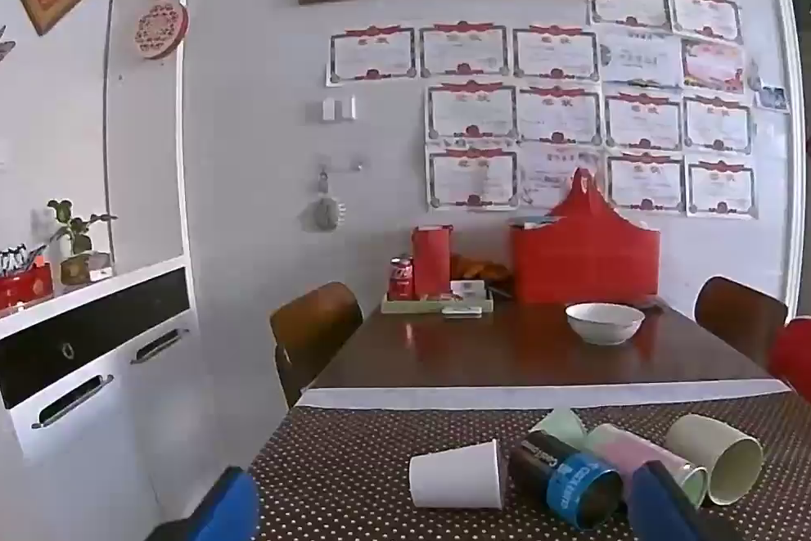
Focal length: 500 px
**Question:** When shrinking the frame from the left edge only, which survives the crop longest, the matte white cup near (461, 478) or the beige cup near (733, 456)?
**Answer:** the beige cup

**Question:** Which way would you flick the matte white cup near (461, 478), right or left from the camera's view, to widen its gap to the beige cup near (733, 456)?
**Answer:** left

